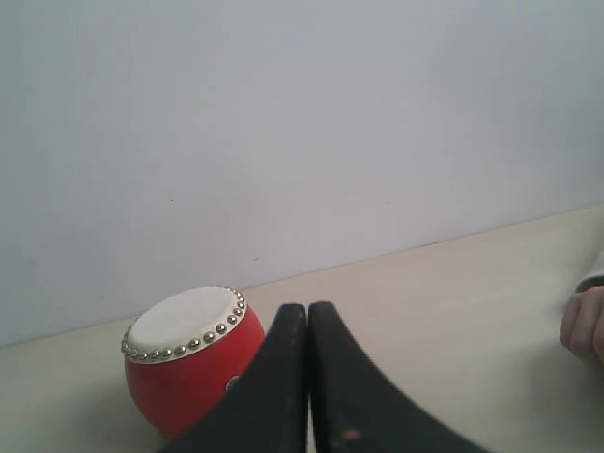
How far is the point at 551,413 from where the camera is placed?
1.245ft

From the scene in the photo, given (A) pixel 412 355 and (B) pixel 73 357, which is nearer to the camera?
(A) pixel 412 355

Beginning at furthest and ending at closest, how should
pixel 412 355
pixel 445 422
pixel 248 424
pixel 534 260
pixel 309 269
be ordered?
pixel 309 269, pixel 534 260, pixel 412 355, pixel 445 422, pixel 248 424

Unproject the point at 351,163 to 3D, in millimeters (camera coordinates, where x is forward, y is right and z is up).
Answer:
(656, 68, 87)

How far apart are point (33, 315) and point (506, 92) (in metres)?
0.760

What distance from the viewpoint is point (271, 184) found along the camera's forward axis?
0.667 m

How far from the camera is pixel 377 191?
673 millimetres

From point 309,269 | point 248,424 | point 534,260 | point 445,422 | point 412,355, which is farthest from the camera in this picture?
point 309,269

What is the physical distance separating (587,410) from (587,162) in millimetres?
407

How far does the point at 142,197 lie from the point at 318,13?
0.344 metres

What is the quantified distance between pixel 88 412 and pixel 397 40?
1.871 ft

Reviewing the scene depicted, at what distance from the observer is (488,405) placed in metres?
0.403

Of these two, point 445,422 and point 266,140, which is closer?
point 445,422

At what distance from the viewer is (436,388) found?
0.434m

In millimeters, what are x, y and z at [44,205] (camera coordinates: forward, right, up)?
(675, -363, 30)

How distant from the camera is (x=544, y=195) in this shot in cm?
68.0

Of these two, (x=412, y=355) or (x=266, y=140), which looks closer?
(x=412, y=355)

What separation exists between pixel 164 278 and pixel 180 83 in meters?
0.292

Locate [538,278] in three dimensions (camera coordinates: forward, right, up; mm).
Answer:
(557, 272, -60)

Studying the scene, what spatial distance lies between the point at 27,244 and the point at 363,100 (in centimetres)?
52.3

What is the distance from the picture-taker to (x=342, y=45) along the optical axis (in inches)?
23.39

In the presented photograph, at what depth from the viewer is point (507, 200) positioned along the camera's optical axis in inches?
26.85

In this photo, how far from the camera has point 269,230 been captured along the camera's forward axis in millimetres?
695
